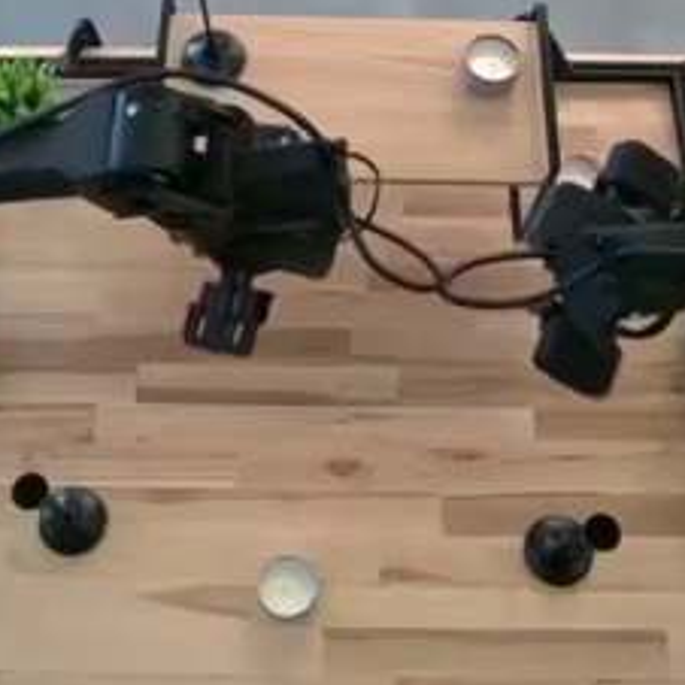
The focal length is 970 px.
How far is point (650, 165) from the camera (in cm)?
71.4
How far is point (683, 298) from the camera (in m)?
0.579
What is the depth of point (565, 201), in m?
0.664
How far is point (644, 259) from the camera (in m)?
0.548
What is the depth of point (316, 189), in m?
0.605
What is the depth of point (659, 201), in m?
0.714
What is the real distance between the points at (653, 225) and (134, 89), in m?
0.326
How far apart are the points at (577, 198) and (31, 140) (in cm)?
36.5
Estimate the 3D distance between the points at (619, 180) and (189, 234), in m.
0.317
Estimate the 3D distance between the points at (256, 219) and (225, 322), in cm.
12.2
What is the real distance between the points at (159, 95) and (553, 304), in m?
0.327
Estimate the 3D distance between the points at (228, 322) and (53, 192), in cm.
17.3
